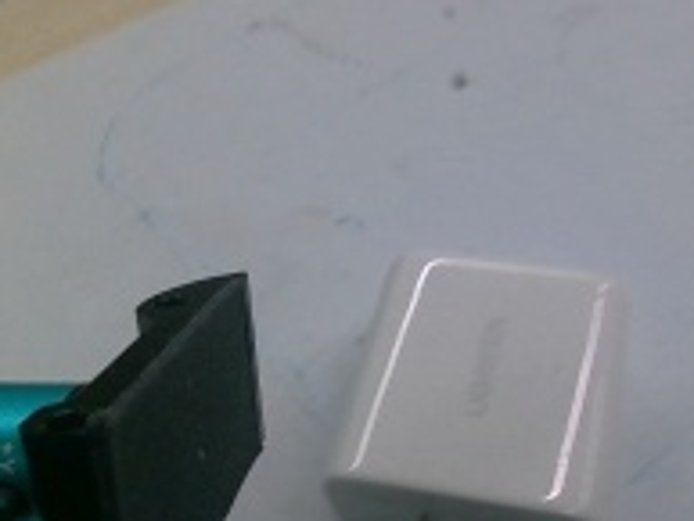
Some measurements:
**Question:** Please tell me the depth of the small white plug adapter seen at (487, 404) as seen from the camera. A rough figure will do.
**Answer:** 12 cm

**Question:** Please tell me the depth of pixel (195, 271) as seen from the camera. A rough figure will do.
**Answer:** 19 cm

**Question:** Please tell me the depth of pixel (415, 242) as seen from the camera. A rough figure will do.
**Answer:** 18 cm

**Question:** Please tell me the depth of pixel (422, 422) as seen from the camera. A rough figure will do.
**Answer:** 12 cm

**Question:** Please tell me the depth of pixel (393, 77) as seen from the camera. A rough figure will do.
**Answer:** 22 cm

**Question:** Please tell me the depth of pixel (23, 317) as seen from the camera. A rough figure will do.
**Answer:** 18 cm

